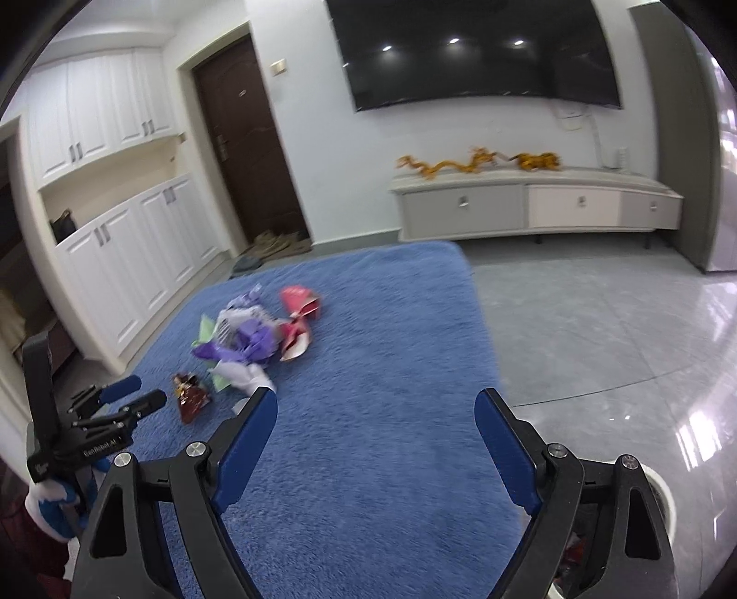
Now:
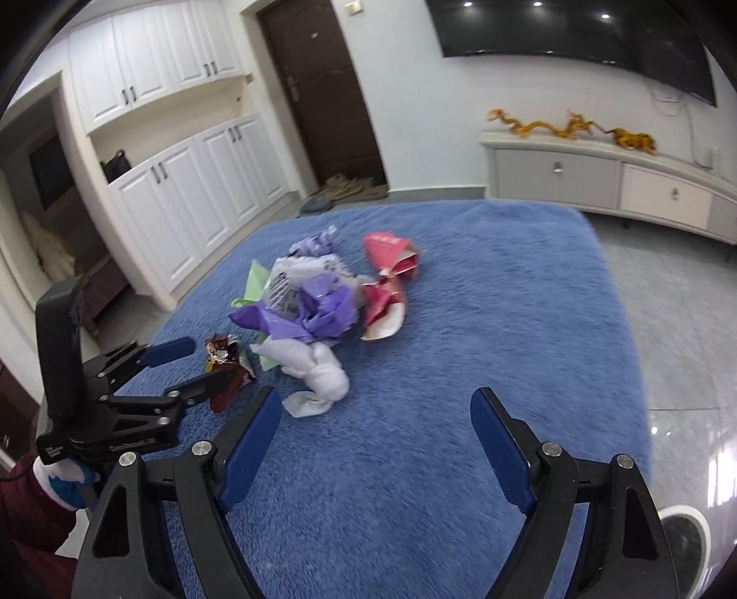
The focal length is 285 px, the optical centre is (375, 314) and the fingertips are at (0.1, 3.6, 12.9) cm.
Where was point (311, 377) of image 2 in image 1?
[250, 386]
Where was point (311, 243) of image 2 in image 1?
[242, 299]
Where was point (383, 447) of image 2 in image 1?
[300, 424]
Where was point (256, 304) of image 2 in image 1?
[209, 342]
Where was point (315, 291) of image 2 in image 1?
[247, 330]
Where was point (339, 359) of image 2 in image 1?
[268, 374]
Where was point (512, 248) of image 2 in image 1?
[391, 283]
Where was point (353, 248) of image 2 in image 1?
[275, 300]
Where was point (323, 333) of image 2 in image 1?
[254, 357]
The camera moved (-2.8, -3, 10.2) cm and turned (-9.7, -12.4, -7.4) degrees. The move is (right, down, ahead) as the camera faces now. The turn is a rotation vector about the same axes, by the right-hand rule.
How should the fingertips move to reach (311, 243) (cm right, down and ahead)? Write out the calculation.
In image 1: (242, 299)
Lens distortion: small
Without the rotation = (242, 299) rotated by (9.7, 12.4, 7.4) degrees = (315, 240)
Disparity in x = 315 - 311 = 4 px, too small to triangulate
Depth ≈ 32.8 cm
Right of the camera ≈ -7.7 cm
Down from the camera ≈ -8.5 cm
Offset = (right, down, depth) - fingertips = (-7.7, -8.5, 32.8) - (0.1, 3.6, 12.9) = (-7.8, -12.1, 19.9) cm
Would the fingertips close on that exact spot? no
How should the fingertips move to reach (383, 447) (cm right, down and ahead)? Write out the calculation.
In image 1: (300, 424)
Lens distortion: small
Without the rotation = (300, 424) rotated by (9.7, 12.4, 7.4) degrees = (356, 363)
Disparity in y = 363 - 447 = -84 px
Pixels from centre = 363 - 314 = 49 px
Depth = (focal length * move down - pixels from centre * move ahead) / disparity = (285 * (-3) - 49 * 10.2) / (-84) = (-855 - 499.8) / (-84) = -1354.8 / (-84) = 16.1 cm
Right of the camera ≈ 0.5 cm
Down from the camera ≈ 8.1 cm
Offset = (right, down, depth) - fingertips = (0.5, 8.1, 16.1) - (0.1, 3.6, 12.9) = (0.4, 4.5, 3.2) cm
Would the fingertips close on that exact spot? no
